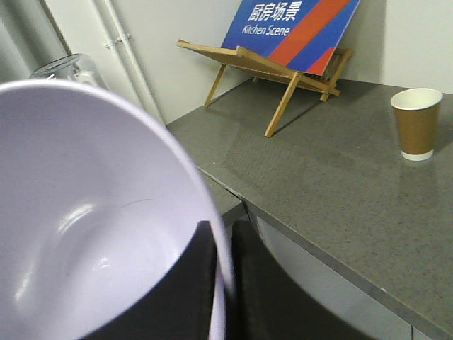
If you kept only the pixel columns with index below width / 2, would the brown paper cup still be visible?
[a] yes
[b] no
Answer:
b
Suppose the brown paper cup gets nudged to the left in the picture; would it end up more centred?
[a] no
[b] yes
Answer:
b
